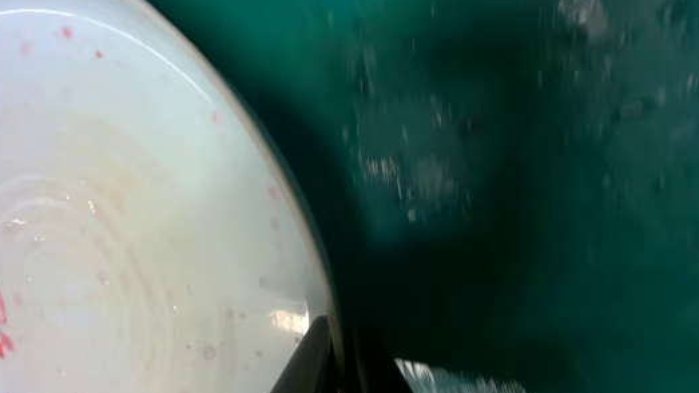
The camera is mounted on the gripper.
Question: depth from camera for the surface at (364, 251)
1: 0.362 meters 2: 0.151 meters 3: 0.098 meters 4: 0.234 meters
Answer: 3

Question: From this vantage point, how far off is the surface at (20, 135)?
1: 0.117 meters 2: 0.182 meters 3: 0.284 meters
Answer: 1

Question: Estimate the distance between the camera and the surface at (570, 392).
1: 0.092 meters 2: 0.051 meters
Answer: 1

